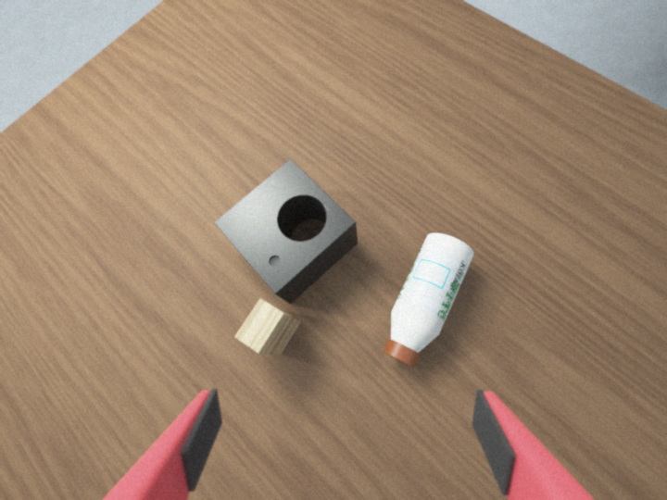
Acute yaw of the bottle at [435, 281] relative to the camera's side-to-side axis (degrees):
62
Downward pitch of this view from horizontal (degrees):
72
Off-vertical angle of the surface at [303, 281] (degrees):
0
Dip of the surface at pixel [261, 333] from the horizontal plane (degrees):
0
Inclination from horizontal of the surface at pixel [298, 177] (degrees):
0
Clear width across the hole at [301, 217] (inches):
2
